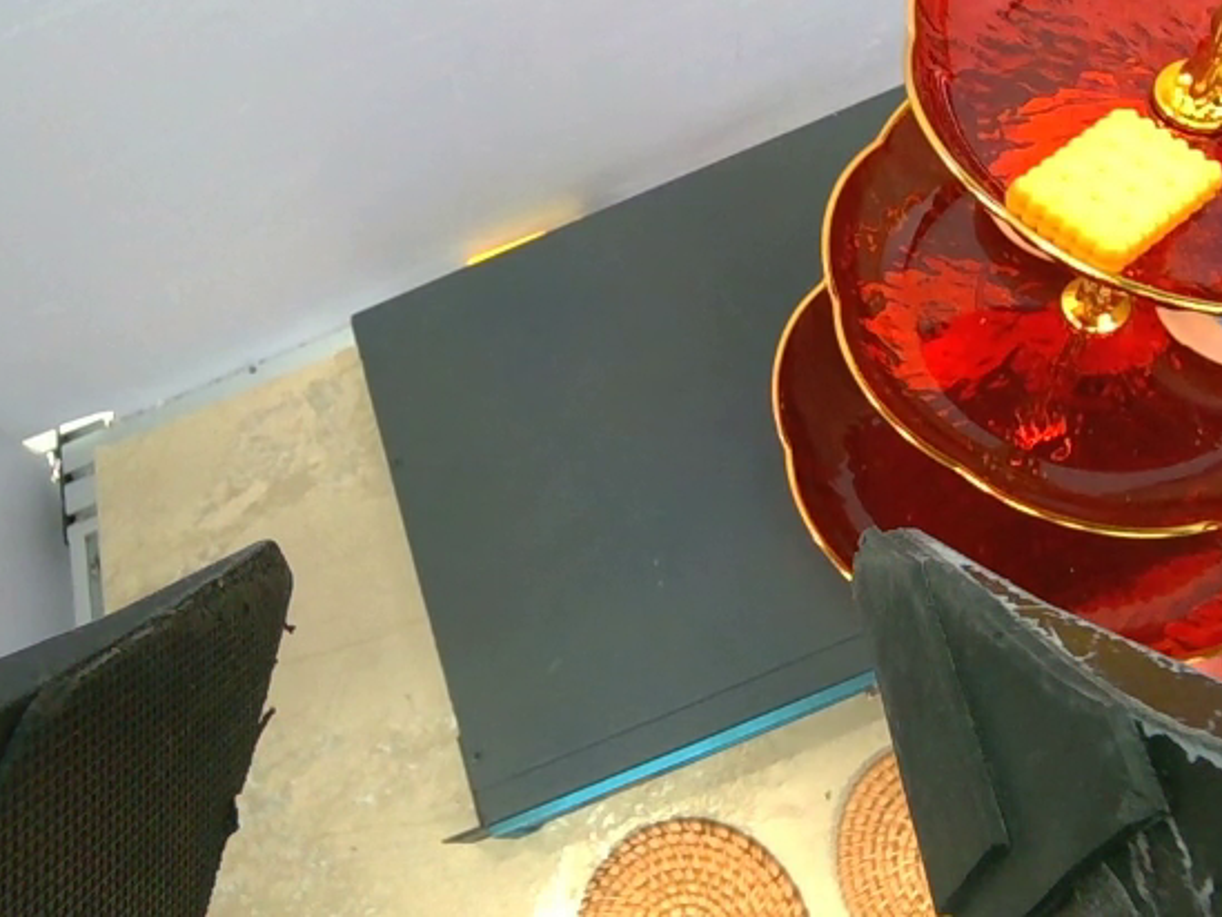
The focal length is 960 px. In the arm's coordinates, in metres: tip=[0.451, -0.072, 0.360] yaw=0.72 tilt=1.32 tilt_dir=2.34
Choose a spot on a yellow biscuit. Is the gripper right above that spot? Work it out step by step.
Yellow biscuit: at (1118, 188)
Going straight down, the gripper lands at: (753, 782)
Gap right in the picture ~ 0.115 m
Gap up in the picture ~ 0.102 m
Picture right, in the arm's axes = (cos(yaw), sin(yaw)) = (cos(0.72), sin(0.72)) = (0.752, 0.659)
Picture up, in the arm's axes = (-sin(yaw), cos(yaw)) = (-0.659, 0.752)
Move = gap right * picture right + gap up * picture up = 0.115 * (0.752, 0.659) + 0.102 * (-0.659, 0.752) = (0.019, 0.152) m
Goal = tip + move = (0.451, -0.072) + (0.019, 0.152) = (0.470, 0.080) m
Length of the move = sqrt(0.019**2 + 0.152**2) = 0.153 m
Lined up (within 0.02 m)? 0.153 >= 0.02, so no
